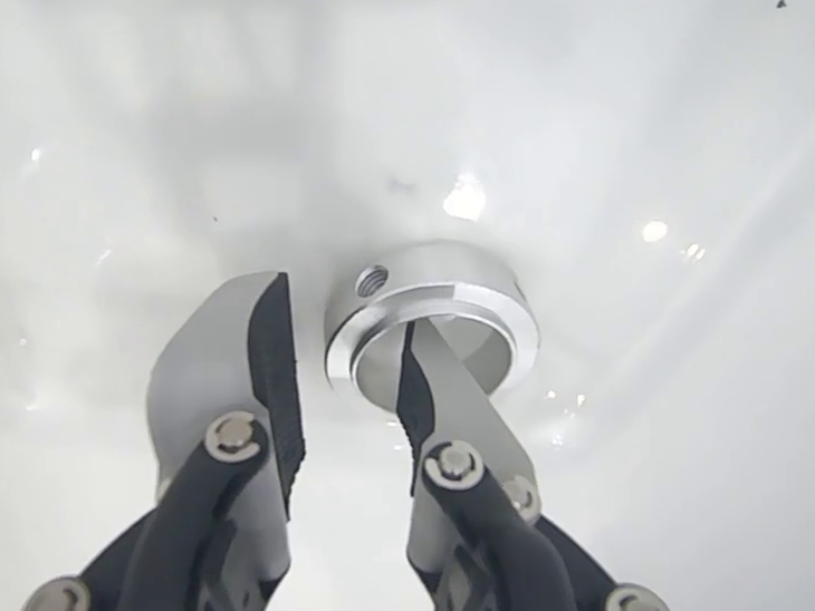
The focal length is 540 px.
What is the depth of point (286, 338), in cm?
11.5
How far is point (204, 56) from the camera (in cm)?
8.8
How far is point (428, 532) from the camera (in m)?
0.09
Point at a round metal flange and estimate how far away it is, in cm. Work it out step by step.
Position in the image: (456, 285)
Endpoints: (326, 339), (528, 306)
Span in the image = √((528 − 326)² + (339 − 306)²) = 205 px
Real span ≈ 4.4 cm
Depth = focal length × real span ÷ span in the image = 540 × 4.4 ÷ 205 = 11.6 cm
